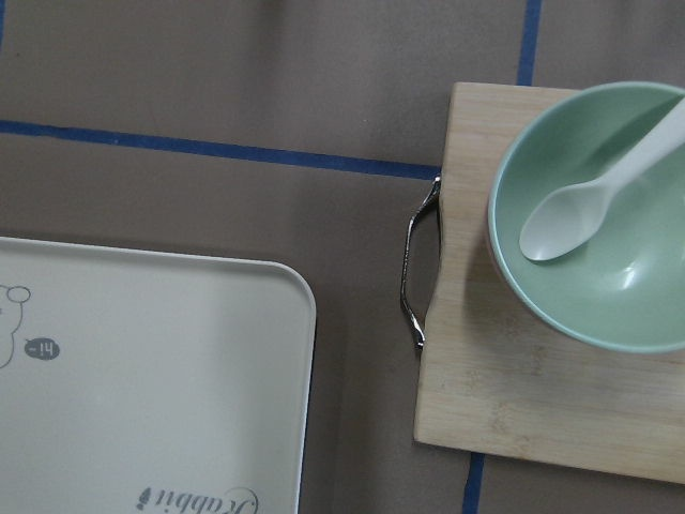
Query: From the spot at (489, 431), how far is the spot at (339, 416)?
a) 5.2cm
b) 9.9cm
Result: b)
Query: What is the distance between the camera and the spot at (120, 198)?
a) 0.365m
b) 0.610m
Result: a)
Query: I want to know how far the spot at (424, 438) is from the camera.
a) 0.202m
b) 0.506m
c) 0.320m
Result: c)
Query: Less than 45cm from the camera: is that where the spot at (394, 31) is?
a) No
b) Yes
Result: b)
